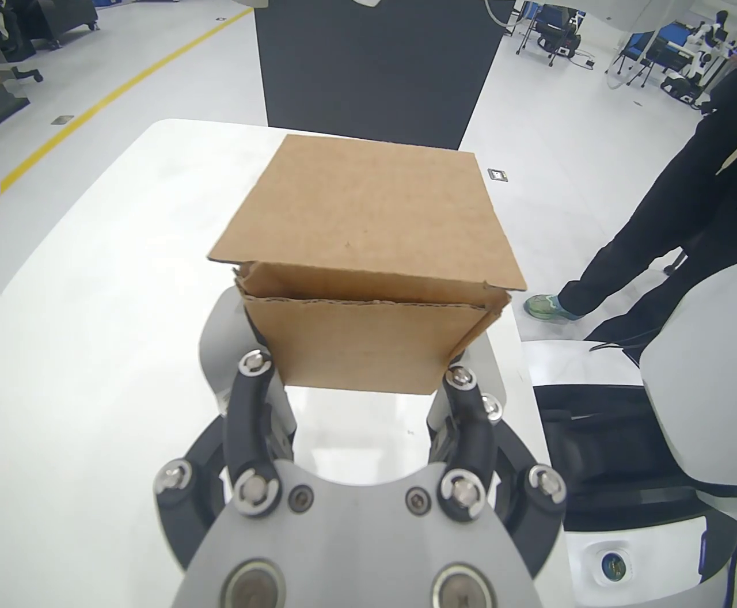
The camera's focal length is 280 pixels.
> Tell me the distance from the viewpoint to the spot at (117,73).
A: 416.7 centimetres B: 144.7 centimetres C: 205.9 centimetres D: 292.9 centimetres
C
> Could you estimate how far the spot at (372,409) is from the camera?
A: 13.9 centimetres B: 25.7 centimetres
B
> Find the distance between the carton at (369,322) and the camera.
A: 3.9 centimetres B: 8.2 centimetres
B
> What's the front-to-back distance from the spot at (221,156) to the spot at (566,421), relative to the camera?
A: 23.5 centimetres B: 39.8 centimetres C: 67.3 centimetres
A
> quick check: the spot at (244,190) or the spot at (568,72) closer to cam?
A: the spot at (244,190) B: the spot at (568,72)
A
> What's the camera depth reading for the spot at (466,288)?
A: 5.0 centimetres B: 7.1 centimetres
B
